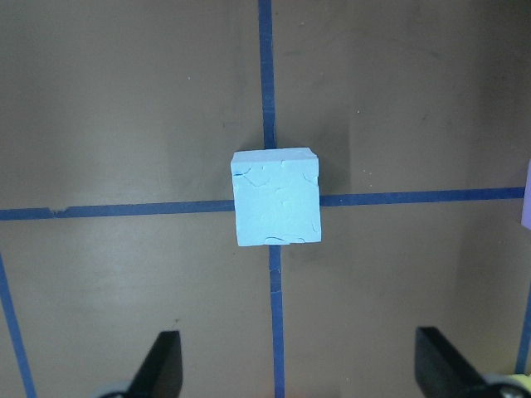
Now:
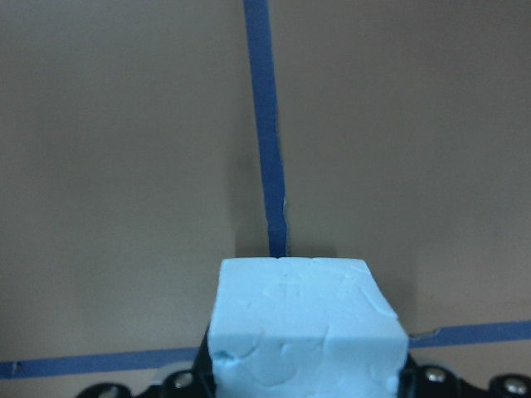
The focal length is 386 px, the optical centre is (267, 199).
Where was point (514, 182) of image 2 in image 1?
[97, 127]
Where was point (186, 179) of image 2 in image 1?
out of view
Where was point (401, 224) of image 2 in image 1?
[39, 147]
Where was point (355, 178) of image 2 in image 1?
[10, 120]
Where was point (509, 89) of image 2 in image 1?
[87, 75]
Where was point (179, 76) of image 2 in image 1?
out of view
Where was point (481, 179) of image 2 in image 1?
[79, 124]
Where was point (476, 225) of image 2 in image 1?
[80, 150]
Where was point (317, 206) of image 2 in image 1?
out of view
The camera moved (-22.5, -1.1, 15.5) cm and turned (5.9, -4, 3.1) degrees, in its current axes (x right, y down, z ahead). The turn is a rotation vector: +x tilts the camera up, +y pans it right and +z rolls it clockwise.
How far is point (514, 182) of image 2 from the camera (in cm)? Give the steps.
Same point in image 1: (97, 127)
Lens distortion: small
Corrected for the turn = (97, 127) rotated by (-5.9, 4, -3.1) degrees = (128, 177)
Disparity in x = 128 - 514 = -386 px
Pixels from centre = 128 - 267 = -139 px
Depth = (focal length * move right - pixels from centre * move ahead) / disparity = (386 * (-22.5) - (-139) * 15.5) / (-386) = (-8685 - (-2154.5)) / (-386) = -6530.5 / (-386) = 16.9 cm
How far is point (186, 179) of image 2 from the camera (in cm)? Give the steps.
Same point in image 1: out of view, so can't triangulate
Depth ≈ 17.6 cm
